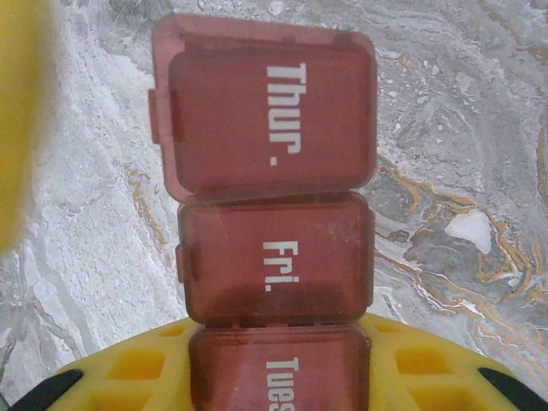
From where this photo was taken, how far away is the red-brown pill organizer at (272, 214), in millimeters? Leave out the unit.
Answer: 66
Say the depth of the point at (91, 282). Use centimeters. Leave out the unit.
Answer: 25.1
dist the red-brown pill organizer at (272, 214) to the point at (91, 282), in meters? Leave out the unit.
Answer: 0.238
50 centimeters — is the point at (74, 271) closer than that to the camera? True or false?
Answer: true
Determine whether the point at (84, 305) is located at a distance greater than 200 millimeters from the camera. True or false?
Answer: true
